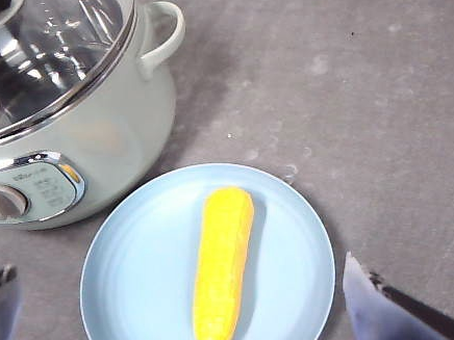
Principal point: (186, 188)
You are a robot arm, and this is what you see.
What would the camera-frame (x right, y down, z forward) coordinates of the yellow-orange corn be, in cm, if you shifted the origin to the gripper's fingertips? (2.7, 3.1, 21.7)
